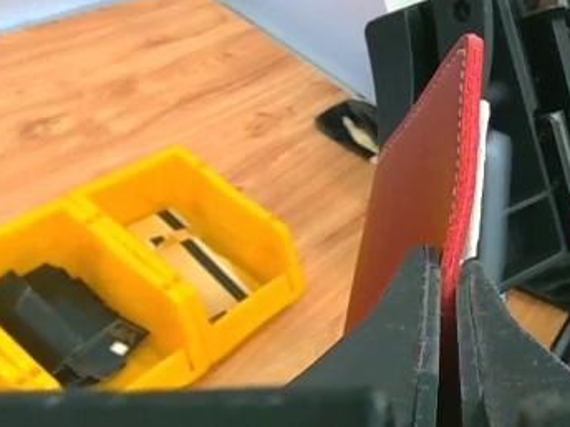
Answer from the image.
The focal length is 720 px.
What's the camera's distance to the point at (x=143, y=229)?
72 centimetres

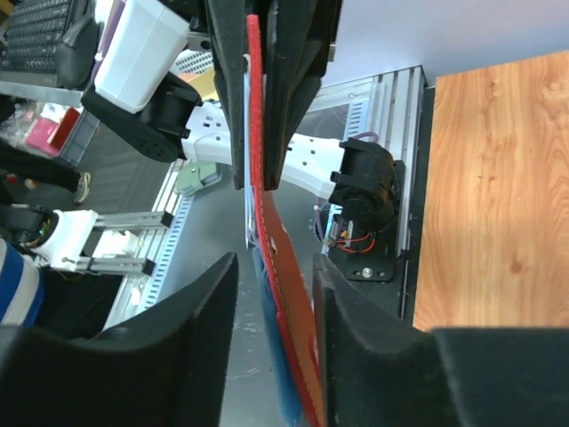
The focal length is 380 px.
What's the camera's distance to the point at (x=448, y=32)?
61 centimetres

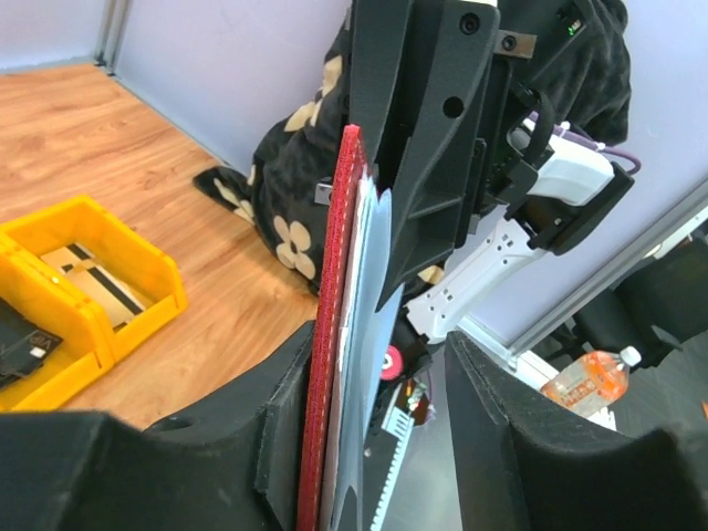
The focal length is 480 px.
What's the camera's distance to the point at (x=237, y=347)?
67 centimetres

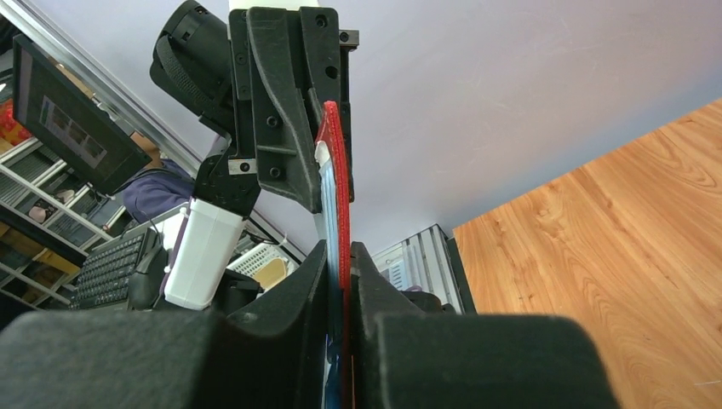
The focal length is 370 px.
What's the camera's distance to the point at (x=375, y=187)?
74 centimetres

